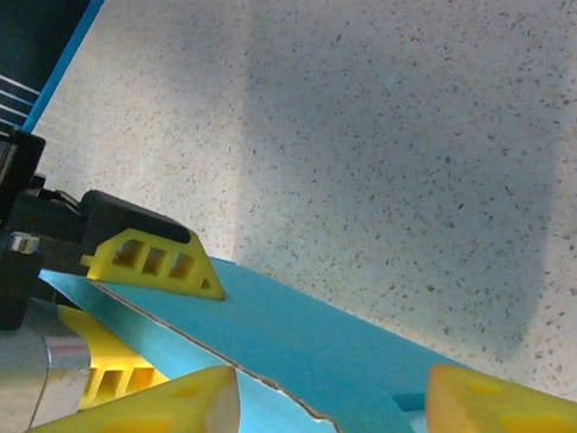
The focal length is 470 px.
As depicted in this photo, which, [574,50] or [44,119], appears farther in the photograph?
[44,119]

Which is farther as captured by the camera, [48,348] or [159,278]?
[159,278]

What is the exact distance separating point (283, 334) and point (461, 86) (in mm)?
190

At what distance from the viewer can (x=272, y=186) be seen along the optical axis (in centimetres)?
34.3

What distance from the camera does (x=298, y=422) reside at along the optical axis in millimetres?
127

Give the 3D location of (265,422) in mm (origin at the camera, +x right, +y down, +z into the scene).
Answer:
(-7, 59, 135)

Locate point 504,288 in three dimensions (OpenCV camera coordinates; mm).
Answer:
(109, 36, 228)

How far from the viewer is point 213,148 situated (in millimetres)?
395

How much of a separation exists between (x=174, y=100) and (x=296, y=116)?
0.509 feet

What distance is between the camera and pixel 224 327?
0.155 metres

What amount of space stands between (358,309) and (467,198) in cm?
9.0

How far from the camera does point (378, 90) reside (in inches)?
12.09

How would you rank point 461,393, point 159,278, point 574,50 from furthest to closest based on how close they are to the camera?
point 574,50 → point 159,278 → point 461,393

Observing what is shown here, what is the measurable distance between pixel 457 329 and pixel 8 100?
65.7 centimetres

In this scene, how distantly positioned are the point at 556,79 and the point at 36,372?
267 millimetres

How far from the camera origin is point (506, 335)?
0.728 feet

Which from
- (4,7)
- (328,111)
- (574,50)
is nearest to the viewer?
(574,50)

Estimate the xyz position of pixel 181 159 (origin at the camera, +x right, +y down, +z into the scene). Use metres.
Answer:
(-0.093, -0.050, 0.418)

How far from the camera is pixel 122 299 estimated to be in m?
0.155

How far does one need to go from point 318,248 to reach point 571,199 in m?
0.150

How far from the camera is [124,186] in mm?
462

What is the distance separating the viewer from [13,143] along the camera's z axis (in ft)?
0.481

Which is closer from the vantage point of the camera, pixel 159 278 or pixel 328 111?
pixel 159 278
